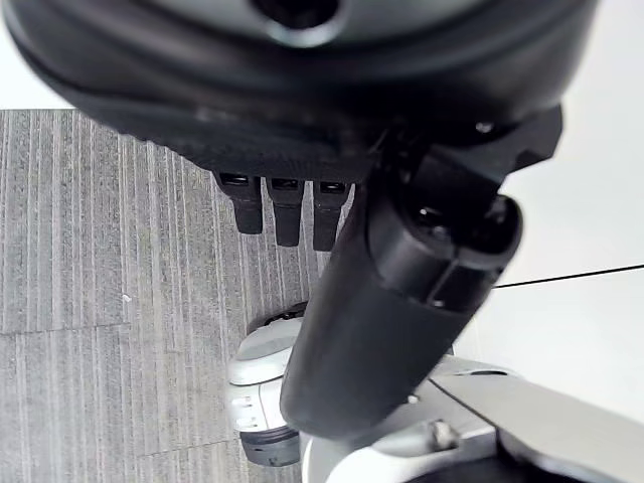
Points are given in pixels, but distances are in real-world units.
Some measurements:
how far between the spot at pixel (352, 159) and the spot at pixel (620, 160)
15.7 in
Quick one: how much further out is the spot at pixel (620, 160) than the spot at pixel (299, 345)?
9.5 in
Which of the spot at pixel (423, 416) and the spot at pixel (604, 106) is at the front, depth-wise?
The spot at pixel (423, 416)
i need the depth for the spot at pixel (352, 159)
2.6 in
